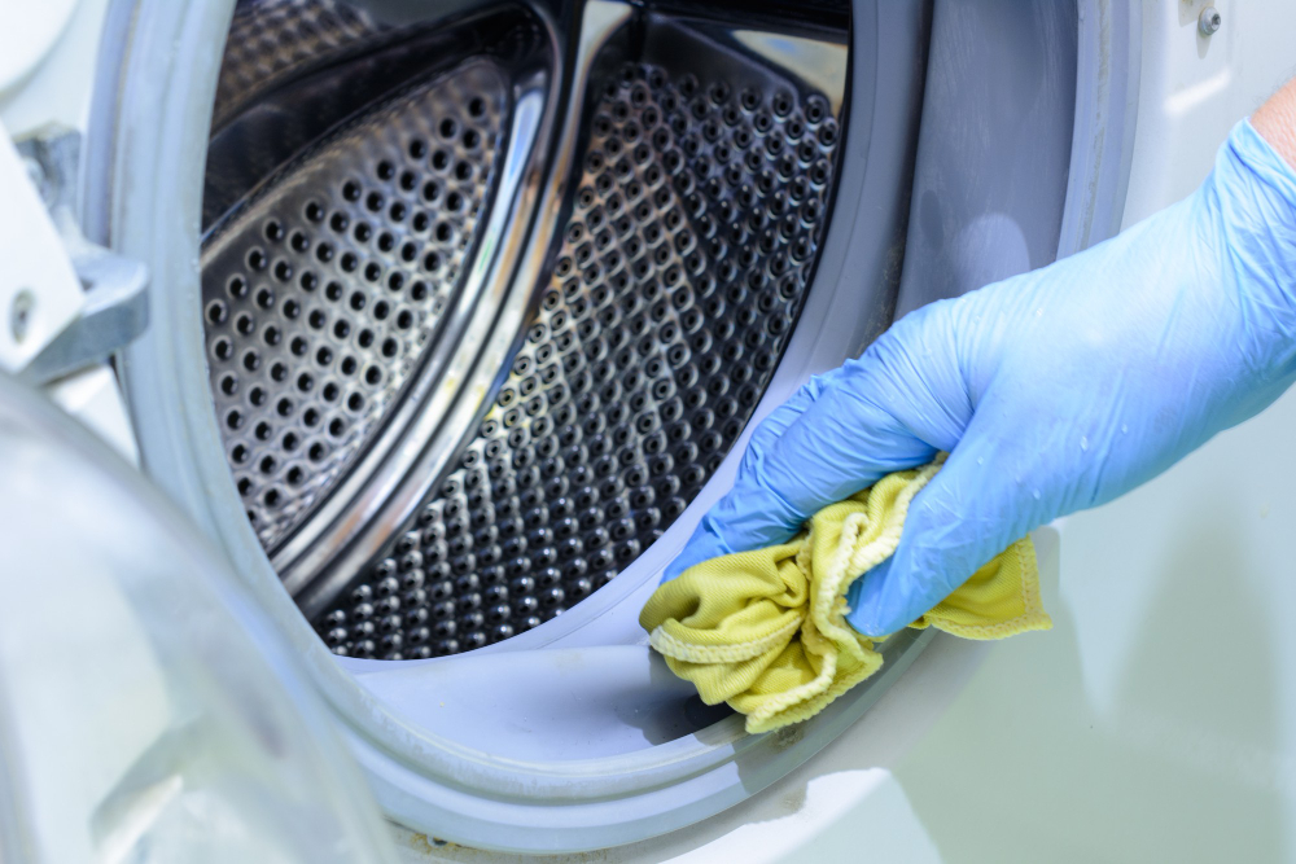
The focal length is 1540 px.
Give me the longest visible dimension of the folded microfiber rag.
Around 155 millimeters

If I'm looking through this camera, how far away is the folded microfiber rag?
Around 633 millimeters

